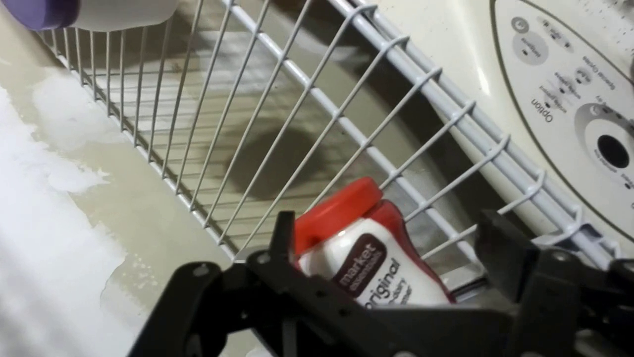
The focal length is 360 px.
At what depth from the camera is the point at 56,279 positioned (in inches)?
13.46

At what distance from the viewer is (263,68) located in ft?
2.054

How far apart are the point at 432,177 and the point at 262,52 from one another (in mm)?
377

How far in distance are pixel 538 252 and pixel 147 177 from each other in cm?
41.6

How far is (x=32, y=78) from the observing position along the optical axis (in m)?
0.438

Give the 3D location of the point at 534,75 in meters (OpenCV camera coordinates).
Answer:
(0.193, -0.095, 0.327)

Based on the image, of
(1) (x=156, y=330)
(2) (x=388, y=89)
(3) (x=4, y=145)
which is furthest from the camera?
(2) (x=388, y=89)

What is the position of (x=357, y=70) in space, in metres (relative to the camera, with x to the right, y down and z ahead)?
(0.079, -0.229, 0.751)

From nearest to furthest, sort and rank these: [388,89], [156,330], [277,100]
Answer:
1. [156,330]
2. [277,100]
3. [388,89]

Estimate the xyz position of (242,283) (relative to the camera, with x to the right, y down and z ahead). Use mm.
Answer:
(-24, 32, 113)

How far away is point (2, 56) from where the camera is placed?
43.8 centimetres

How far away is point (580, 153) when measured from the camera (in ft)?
1.032

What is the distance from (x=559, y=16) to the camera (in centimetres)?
35.0

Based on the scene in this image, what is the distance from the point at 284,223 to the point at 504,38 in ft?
0.988

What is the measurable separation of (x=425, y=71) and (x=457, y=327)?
0.141 m

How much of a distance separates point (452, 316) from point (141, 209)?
394mm

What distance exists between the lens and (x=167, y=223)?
0.413 m

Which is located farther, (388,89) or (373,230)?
(388,89)

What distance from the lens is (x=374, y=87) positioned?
2.469ft

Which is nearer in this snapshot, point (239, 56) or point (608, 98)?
point (608, 98)

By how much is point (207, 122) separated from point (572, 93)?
1.401 ft

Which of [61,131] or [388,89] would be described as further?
[388,89]

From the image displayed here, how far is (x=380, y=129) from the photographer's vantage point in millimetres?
205
